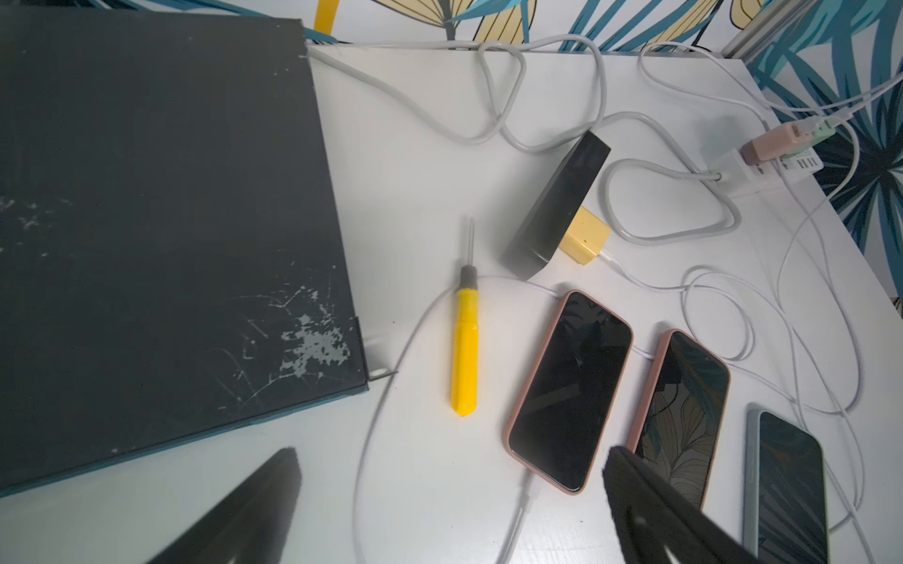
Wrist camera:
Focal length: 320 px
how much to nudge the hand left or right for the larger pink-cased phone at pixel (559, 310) Right: 9.9 centimeters
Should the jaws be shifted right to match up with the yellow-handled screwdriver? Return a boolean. True
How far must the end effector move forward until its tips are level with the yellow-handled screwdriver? 16.7 centimeters
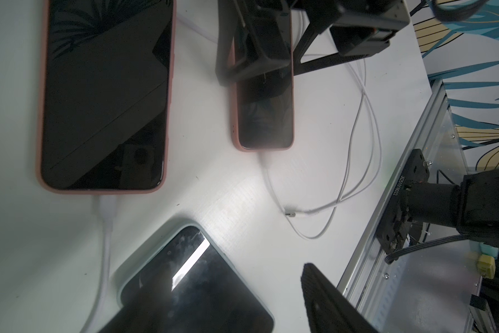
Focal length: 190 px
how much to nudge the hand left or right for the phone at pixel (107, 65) Left: 8.5 centimeters
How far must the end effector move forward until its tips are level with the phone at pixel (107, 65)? 7.6 centimeters
